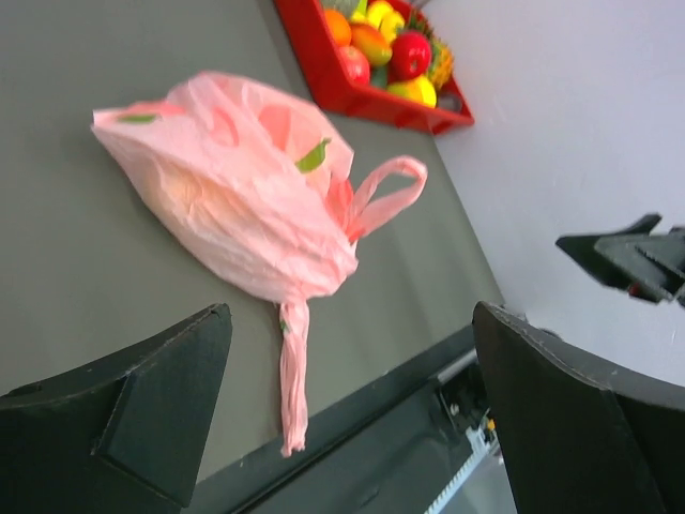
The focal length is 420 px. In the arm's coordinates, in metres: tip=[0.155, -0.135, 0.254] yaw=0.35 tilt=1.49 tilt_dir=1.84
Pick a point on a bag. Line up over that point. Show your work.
Bag: at (239, 163)
Going straight down, the gripper lands at: (123, 420)
Offset right in the image ≈ 0.001 m
Offset up in the image ≈ 0.174 m
Image right, in the arm's axes = (cos(yaw), sin(yaw)) = (cos(0.35), sin(0.35)) = (0.939, 0.343)
Image up, in the arm's axes = (-sin(yaw), cos(yaw)) = (-0.343, 0.939)
Move = offset right · image right + offset up · image up = 0.001 · (0.939, 0.343) + 0.174 · (-0.343, 0.939) = (-0.059, 0.164) m
Target = tip + move = (0.155, -0.135) + (-0.059, 0.164) = (0.096, 0.029) m
Length of the move = √((-0.059)² + 0.164²) = 0.174 m
Lined up to begin with (within 0.02 m)? 0.174 ≥ 0.02, so no
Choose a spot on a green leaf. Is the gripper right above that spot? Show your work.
Green leaf: at (315, 157)
Going straight down, the gripper lands at: (123, 420)
Offset right in the image ≈ 0.064 m
Offset up in the image ≈ 0.217 m
Image right, in the arm's axes = (cos(yaw), sin(yaw)) = (cos(0.35), sin(0.35)) = (0.939, 0.343)
Image up, in the arm's axes = (-sin(yaw), cos(yaw)) = (-0.343, 0.939)
Move = offset right · image right + offset up · image up = 0.064 · (0.939, 0.343) + 0.217 · (-0.343, 0.939) = (-0.014, 0.226) m
Target = tip + move = (0.155, -0.135) + (-0.014, 0.226) = (0.141, 0.091) m
Length of the move = √((-0.014)² + 0.226²) = 0.226 m
Lined up (within 0.02 m)? 0.226 ≥ 0.02, so no
